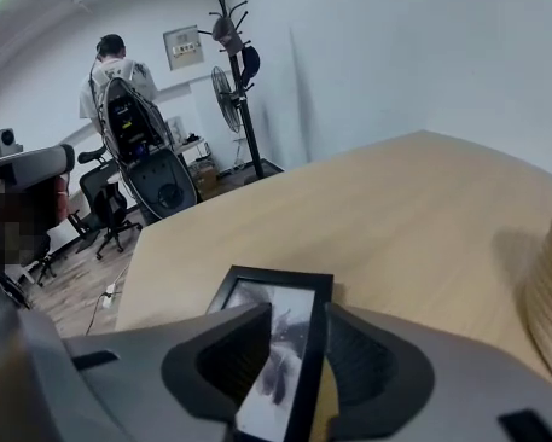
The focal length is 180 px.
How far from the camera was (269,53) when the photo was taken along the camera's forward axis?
1348 mm

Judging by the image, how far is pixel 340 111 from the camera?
996mm

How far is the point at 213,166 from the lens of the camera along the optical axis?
2521 mm

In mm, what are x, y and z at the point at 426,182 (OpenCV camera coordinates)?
(289, -73, 278)

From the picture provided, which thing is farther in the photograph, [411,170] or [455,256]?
[411,170]

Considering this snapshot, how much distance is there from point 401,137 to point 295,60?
113.6 cm

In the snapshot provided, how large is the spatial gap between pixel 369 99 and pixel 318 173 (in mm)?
757

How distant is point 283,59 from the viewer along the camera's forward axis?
1.23m

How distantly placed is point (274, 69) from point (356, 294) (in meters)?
1.96

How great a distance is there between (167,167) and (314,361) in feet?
4.06

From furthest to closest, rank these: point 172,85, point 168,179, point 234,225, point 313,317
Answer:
point 172,85, point 168,179, point 234,225, point 313,317

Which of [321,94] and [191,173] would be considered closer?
[321,94]

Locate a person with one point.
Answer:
[108, 74]

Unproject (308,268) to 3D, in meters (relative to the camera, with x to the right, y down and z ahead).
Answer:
(0.036, 0.053, 0.195)

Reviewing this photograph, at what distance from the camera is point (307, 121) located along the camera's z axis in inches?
53.46

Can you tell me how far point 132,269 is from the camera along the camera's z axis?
9.99 inches

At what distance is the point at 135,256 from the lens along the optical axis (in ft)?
0.93

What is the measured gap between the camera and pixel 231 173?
110.29 inches
